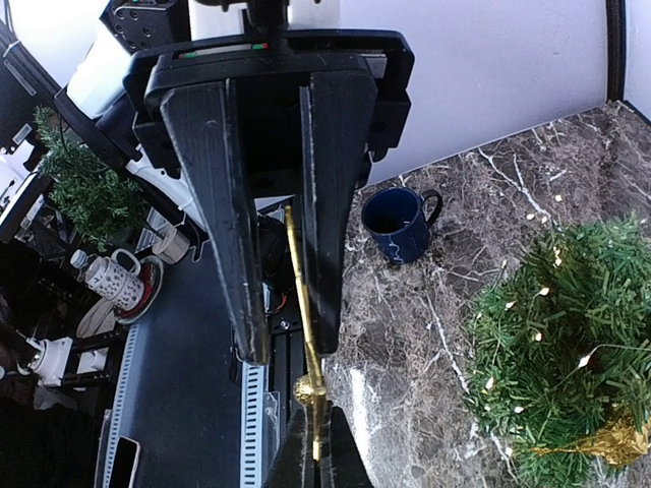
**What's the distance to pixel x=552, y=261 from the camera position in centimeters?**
16.7

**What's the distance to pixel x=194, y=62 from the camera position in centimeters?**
9.0

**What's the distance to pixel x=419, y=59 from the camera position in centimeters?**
50.9

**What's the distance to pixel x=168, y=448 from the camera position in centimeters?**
50.3

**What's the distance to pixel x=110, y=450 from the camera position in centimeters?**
55.0

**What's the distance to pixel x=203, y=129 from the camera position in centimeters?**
8.6

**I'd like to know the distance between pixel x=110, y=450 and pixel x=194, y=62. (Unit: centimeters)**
77.2

